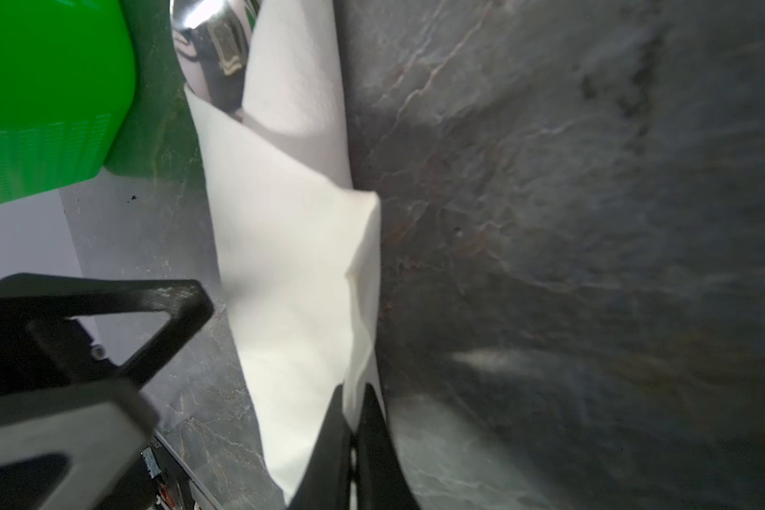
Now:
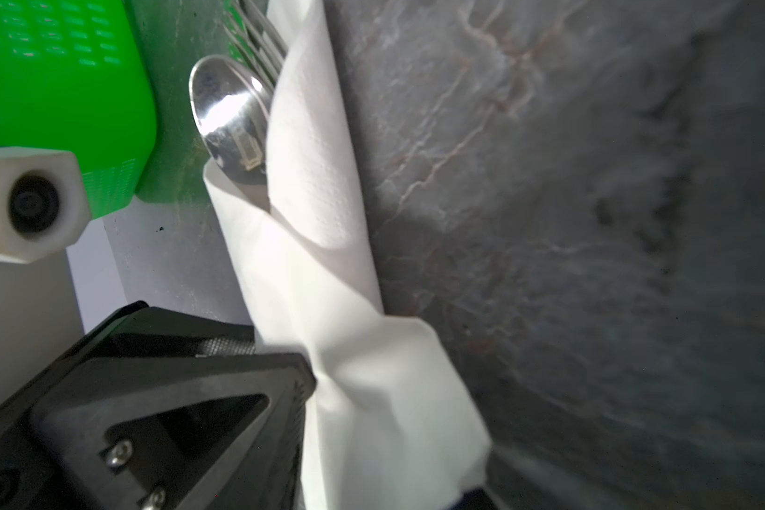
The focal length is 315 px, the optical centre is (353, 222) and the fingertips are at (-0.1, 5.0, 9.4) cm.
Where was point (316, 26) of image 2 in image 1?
out of view
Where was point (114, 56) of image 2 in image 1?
[93, 0]
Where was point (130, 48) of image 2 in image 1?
out of view
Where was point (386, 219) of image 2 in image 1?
[382, 135]
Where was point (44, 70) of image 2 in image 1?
[12, 0]
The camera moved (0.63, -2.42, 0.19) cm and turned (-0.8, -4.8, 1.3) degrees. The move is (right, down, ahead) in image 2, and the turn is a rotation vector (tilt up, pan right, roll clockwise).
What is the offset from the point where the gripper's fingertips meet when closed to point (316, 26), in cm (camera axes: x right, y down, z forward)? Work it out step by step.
Same point in image 1: out of view, so can't triangulate
Estimated depth ≈ 8.0 cm
Right of the camera ≈ -0.9 cm
Down from the camera ≈ -4.6 cm
From the fingertips = (right, down, depth) - fingertips = (-0.9, -4.6, 8.0) - (-0.1, 5.0, 9.4) = (-0.8, -9.6, -1.4) cm
Would closing now pinch that exact spot? no
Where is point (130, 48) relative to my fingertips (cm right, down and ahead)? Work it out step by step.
Same point in image 1: out of view, so can't triangulate
Estimated depth ≈ 18.9 cm
Right of the camera ≈ -13.5 cm
Down from the camera ≈ -9.8 cm
From the fingertips = (right, down, depth) - fingertips = (-13.5, -9.8, 18.9) - (-0.1, 5.0, 9.4) = (-13.4, -14.8, 9.5) cm
Would closing now pinch that exact spot? no
